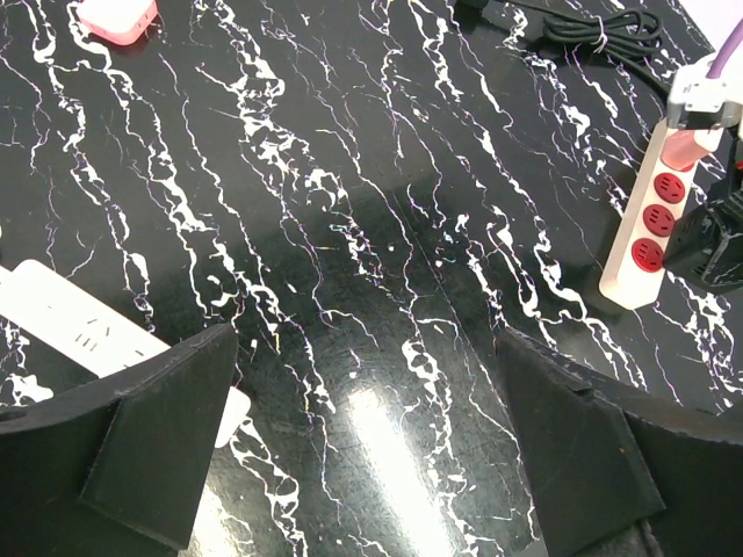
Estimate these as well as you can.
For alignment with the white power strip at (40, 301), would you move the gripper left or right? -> Left.
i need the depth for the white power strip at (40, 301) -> Roughly 330 millimetres.
